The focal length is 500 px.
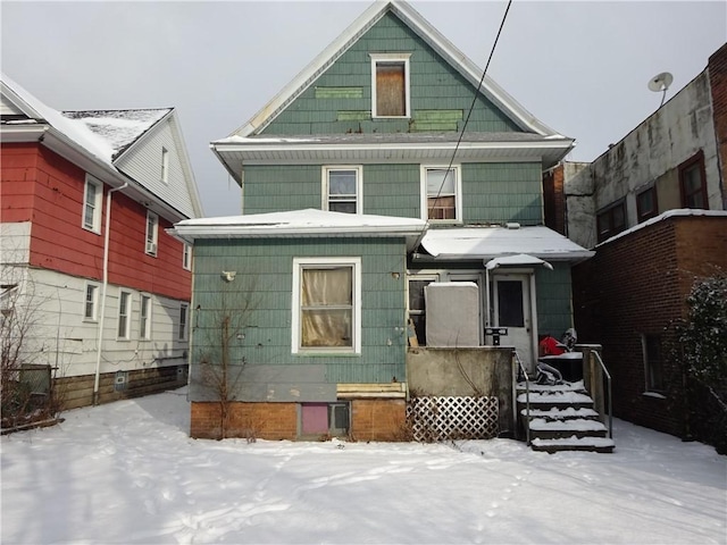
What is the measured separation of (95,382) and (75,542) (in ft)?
31.2

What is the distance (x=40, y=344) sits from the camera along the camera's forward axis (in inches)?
428

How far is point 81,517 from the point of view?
4992 mm

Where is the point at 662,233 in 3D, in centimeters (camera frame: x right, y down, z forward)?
(563, -74, 937)

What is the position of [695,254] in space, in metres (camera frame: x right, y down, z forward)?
(5.91, -0.31, 8.86)

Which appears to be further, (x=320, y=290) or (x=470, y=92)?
(x=470, y=92)

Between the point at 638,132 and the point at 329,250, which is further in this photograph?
the point at 638,132

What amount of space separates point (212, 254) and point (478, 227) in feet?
21.5

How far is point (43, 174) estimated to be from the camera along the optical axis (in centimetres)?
1125

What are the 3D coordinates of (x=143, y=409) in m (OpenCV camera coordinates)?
(-5.39, 3.36, 12.22)

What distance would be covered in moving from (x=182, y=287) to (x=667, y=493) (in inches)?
658

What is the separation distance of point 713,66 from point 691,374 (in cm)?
688

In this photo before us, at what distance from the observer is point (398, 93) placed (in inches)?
522

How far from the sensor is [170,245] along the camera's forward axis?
1806 centimetres

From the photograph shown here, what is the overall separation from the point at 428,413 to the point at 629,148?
10299 millimetres

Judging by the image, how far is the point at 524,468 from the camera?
6.97 metres

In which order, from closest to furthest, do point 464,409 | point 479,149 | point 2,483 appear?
point 2,483 → point 464,409 → point 479,149

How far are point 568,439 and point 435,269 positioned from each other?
490 cm

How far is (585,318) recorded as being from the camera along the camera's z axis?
12992 mm

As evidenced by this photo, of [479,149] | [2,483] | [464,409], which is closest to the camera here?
[2,483]

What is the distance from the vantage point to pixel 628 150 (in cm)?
1427

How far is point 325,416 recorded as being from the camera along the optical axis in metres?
8.91

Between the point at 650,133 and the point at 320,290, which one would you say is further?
the point at 650,133
